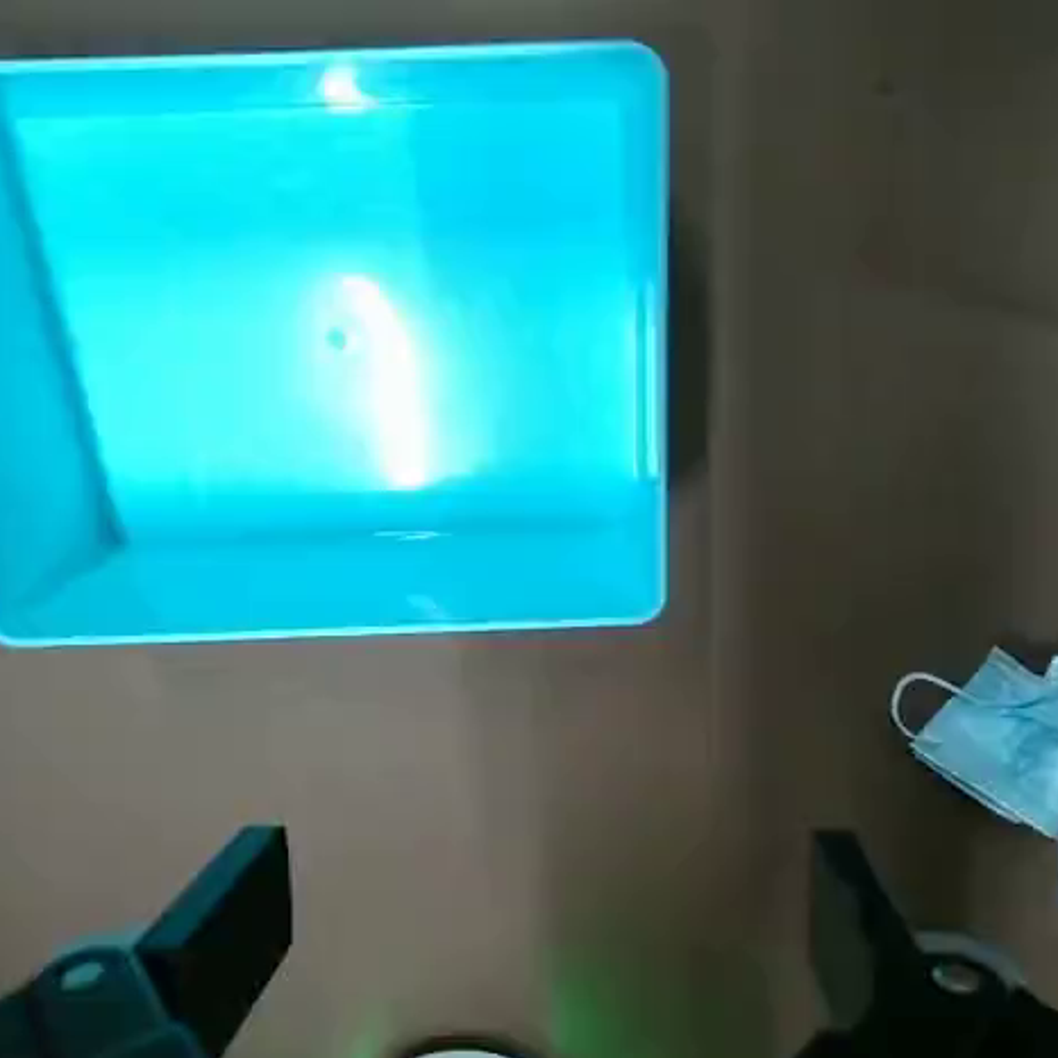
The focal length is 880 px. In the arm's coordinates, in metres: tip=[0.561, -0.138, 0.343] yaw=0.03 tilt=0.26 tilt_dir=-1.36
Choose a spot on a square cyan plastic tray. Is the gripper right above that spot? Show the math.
Square cyan plastic tray: at (275, 341)
Going straight down, the gripper lands at: (564, 410)
Error right in the image: about -0.149 m
Error up in the image: about 0.039 m
Image right, in the arm's axes = (cos(yaw), sin(yaw)) = (cos(0.03), sin(0.03)) = (1.000, 0.030)
Image up, in the arm's axes = (-sin(yaw), cos(yaw)) = (-0.030, 1.000)
Move = error right * image right + error up * image up = -0.149 * (1.000, 0.030) + 0.039 * (-0.030, 1.000) = (-0.150, 0.035) m
Goal = tip + move = (0.561, -0.138) + (-0.150, 0.035) = (0.411, -0.103) m
Distance to move = sqrt((-0.150)^2 + 0.035^2) = 0.154 m
Lined up (within 0.02 m)? 0.154 >= 0.02, so no
